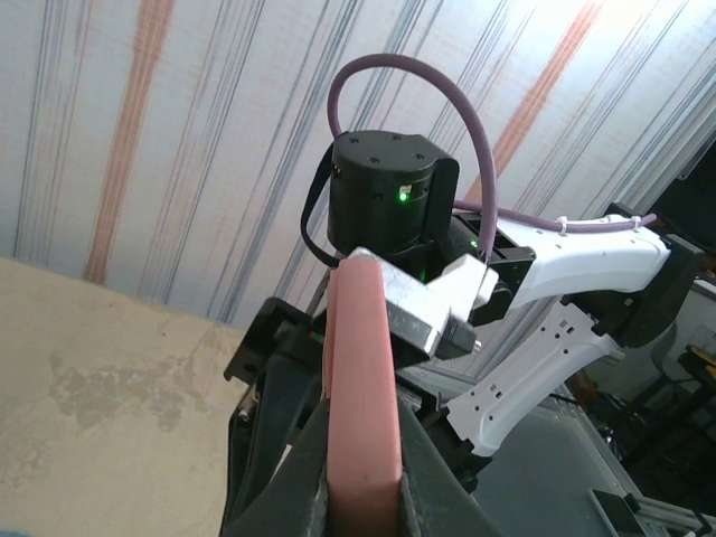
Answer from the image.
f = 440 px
Prompt: What's the z-distance of the pink case seen at (361, 404) from the camera?
Response: 72 millimeters.

Prompt: Compute the norm of the vector from the spot at pixel (470, 198) to the pink case seen at (361, 404).
Response: 688 millimeters.

Prompt: What distance separates the spot at pixel (676, 97) from the camera?
Response: 676 millimeters.

